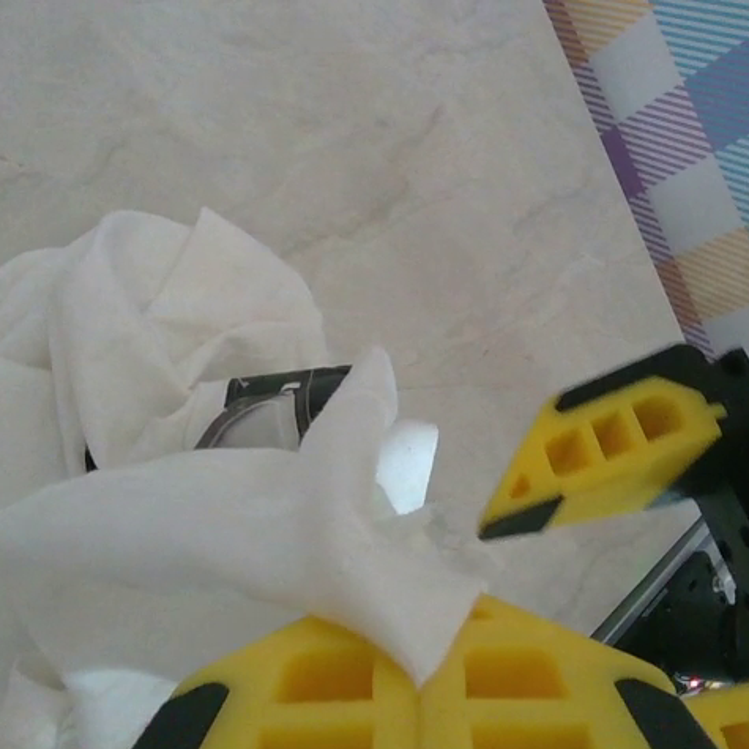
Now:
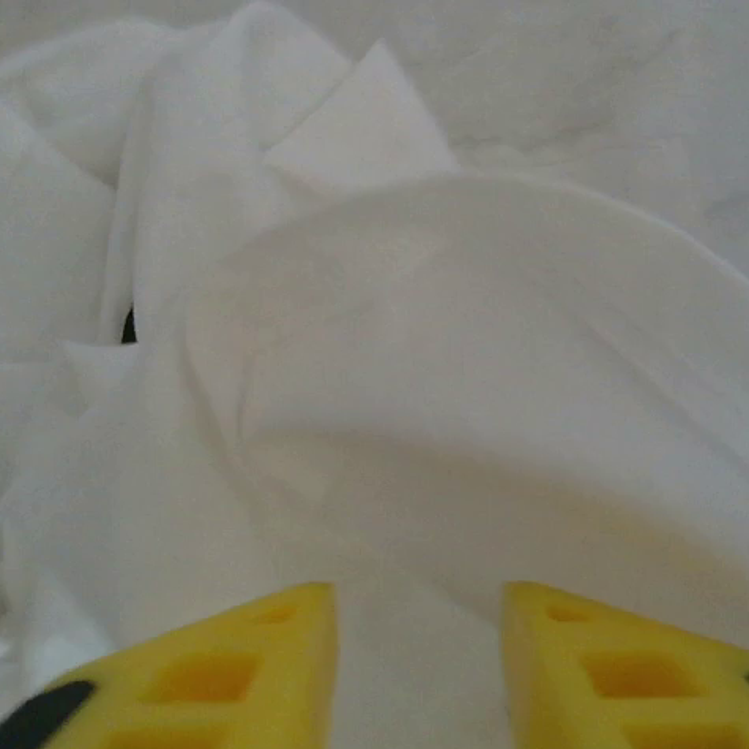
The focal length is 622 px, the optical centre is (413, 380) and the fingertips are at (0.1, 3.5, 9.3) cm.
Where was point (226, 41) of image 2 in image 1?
[98, 245]
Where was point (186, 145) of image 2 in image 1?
[91, 327]
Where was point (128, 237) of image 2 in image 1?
[69, 399]
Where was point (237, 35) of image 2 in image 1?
[105, 238]
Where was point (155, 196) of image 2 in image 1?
[80, 366]
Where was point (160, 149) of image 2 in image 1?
[74, 335]
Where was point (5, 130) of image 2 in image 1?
out of view
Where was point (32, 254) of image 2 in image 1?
[5, 433]
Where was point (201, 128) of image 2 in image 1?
[97, 312]
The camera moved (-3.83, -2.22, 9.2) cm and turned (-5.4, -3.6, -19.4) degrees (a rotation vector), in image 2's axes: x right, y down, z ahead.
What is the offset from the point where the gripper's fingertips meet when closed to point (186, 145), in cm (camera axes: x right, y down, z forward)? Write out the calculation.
Match in image 1: (91, 327)
Lens distortion: small
With the camera's turn undone = (91, 327) rotated by (5.4, 3.6, 19.4) degrees = (177, 173)
Parallax in y = 173 - 145 = 28 px
Pixels from centre = 173 - 380 = -207 px
Depth = (focal length × move down - pixels from centre × move ahead) / parallax = (622 × (-2.22) - (-207) × 9.2) / 28 = (-1380.84 - (-1904.4)) / 28 = 523.56 / 28 = 18.7 cm
Right of the camera = (x - centre x) × depth / focal length = (186 - 413) × 18.7 / 622 = -6.8 cm
Down from the camera = (y - centre y) × depth / focal length = (145 - 380) × 18.7 / 622 = -7.1 cm
From the fingertips = (right, down, depth) - fingertips = (-6.8, -7.1, 18.7) - (0.1, 3.5, 9.3) = (-6.9, -10.6, 9.4) cm
Would closing now pinch that exact spot? no
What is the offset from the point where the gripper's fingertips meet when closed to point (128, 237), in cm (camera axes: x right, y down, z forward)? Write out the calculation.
Match in image 1: (69, 399)
Lens distortion: small, but there's too little parallax to triangulate reliably
Depth by eye ≈ 21.5 cm
Right of the camera ≈ -10.0 cm
Down from the camera ≈ -5.0 cm
From the fingertips = (right, down, depth) - fingertips = (-10.0, -5.0, 21.5) - (0.1, 3.5, 9.3) = (-10.1, -8.5, 12.2) cm
Would closing now pinch that exact spot? no
